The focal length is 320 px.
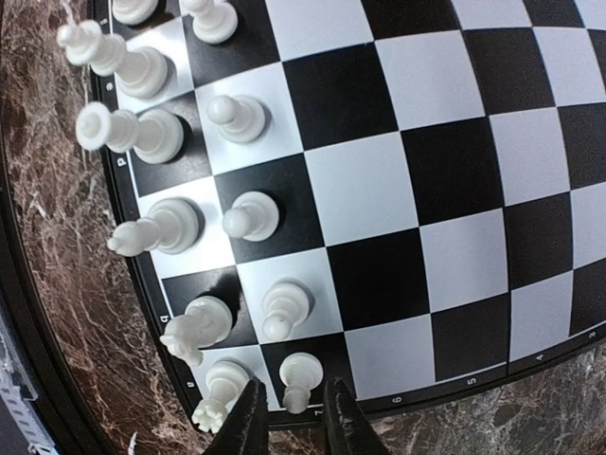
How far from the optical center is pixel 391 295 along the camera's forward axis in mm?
105

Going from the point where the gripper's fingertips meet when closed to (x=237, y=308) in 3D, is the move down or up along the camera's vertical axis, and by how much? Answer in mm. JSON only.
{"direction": "up", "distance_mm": 23}

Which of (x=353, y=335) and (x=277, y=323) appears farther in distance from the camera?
(x=353, y=335)

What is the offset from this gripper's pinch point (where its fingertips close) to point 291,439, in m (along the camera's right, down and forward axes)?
(-0.002, 0.055, 0.046)

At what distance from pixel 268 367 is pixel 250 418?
0.046m

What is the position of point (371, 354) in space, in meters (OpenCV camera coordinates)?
(0.028, 0.046, 0.110)

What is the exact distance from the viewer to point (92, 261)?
13.7 cm

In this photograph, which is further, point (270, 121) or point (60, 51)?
point (60, 51)

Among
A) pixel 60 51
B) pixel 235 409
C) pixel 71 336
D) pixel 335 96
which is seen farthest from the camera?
pixel 71 336

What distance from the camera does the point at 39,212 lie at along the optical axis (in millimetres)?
138

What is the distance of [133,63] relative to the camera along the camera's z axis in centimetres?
8.8

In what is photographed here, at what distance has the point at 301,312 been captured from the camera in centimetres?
10.5

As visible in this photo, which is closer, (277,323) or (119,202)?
(277,323)

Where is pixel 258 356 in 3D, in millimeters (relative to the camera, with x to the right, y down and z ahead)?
(-13, 49, 115)

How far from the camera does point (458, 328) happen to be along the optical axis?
0.104 m

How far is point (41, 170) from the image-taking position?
13.4 cm

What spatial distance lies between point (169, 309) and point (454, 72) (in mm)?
134

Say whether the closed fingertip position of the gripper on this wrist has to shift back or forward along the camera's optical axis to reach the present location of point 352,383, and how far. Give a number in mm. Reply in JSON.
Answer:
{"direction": "forward", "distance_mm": 19}

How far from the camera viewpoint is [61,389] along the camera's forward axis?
0.159 meters

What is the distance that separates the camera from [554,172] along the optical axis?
0.090 m

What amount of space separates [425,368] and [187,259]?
98mm

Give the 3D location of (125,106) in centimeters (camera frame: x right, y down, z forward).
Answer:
(-6.4, -4.6, 10.6)

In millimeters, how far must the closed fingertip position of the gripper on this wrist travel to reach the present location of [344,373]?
27

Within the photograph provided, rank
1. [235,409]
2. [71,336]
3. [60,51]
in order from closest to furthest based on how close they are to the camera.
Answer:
[235,409], [60,51], [71,336]

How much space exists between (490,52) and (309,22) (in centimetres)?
6.4

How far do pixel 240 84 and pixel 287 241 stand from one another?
0.055 m

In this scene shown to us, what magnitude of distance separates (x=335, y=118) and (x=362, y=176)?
0.81 inches
